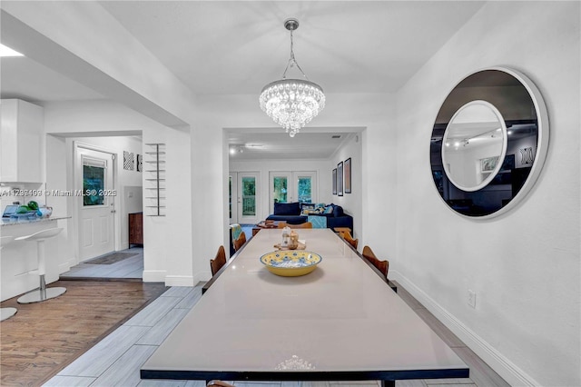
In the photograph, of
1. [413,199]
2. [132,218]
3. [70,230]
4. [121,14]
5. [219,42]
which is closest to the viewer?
[121,14]

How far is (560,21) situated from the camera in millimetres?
1281

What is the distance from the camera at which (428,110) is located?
2.52 meters

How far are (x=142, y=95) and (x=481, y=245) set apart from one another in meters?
2.93

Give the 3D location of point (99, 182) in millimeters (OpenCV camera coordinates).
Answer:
(-3486, -207, 4676)

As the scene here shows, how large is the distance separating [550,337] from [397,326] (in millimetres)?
1151

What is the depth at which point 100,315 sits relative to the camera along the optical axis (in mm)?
2508

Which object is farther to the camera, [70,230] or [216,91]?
[70,230]

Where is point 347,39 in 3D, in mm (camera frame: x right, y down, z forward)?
(476, -1291, 2150)

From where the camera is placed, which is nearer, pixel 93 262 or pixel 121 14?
pixel 121 14

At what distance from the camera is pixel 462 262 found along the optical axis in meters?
2.03

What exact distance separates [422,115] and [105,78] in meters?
2.81

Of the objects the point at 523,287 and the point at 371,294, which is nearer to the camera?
the point at 371,294

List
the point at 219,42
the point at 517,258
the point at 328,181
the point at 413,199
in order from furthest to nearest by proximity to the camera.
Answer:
the point at 328,181 → the point at 413,199 → the point at 219,42 → the point at 517,258

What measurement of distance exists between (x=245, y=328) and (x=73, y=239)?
4.66m

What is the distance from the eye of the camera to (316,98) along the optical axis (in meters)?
2.10

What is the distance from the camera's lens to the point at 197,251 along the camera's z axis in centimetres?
333

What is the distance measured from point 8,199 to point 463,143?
5120mm

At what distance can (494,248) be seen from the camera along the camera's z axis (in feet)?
5.60

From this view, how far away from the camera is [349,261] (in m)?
1.62

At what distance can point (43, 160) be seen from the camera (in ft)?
11.6

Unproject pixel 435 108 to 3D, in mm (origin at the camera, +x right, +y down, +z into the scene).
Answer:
(1357, -795, 2402)

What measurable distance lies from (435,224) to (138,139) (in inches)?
228
